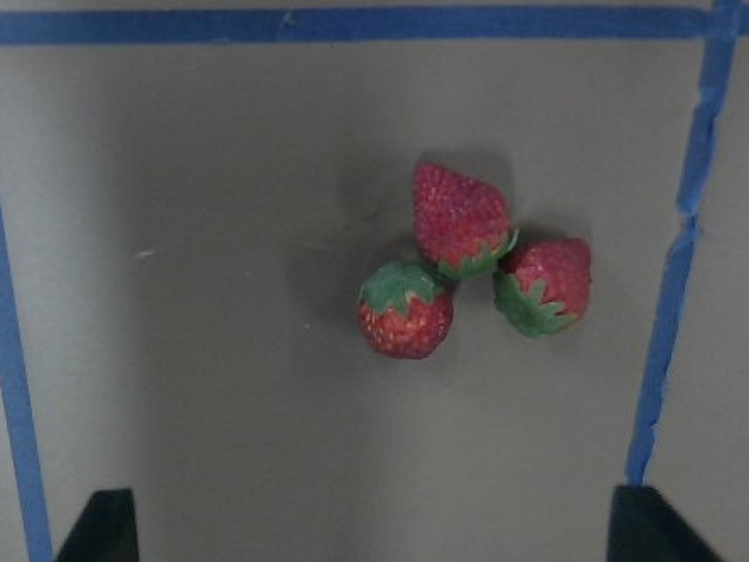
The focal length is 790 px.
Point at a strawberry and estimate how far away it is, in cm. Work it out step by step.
Location: (407, 306)
Opposite edges: (400, 357), (410, 263)
Apparent size = sqrt((410 - 400)^2 + (357 - 263)^2) = 95 px
True size ≈ 3.1 cm
Distance = focal length * true size / apparent size = 790 * 3.1 / 95 = 25.8 cm
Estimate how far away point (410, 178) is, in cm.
26.5
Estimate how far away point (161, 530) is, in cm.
31.5
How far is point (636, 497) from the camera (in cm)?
13.7
